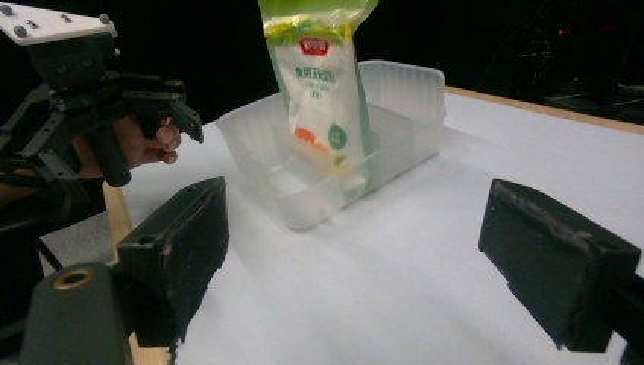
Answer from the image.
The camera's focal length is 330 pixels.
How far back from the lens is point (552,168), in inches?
13.4 in
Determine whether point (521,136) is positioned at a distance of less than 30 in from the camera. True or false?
true
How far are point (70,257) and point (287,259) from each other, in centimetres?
154.5 cm
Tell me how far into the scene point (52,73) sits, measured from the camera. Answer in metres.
0.242 m
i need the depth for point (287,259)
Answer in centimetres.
29.9 cm
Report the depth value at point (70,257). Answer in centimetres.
140.8 cm
